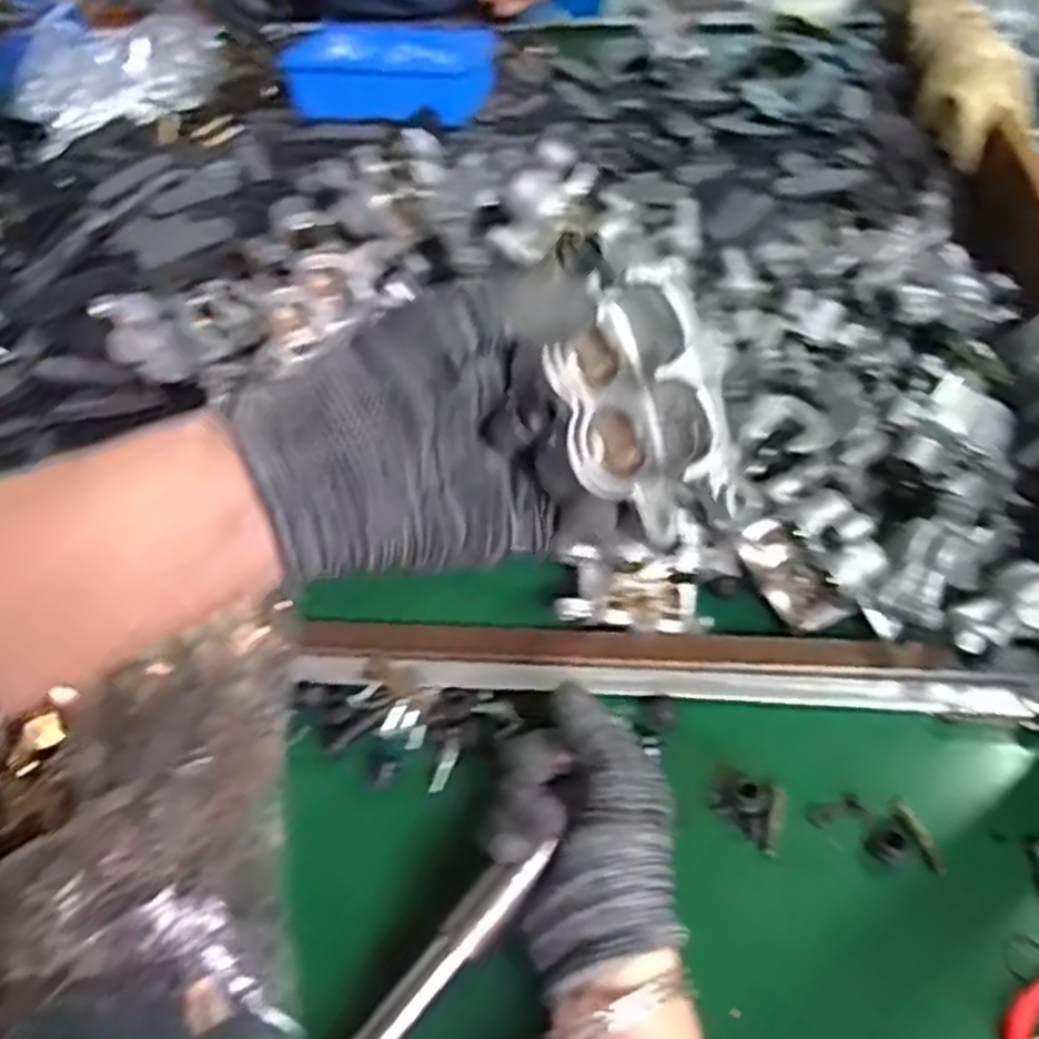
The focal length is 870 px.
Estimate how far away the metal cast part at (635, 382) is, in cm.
29.4
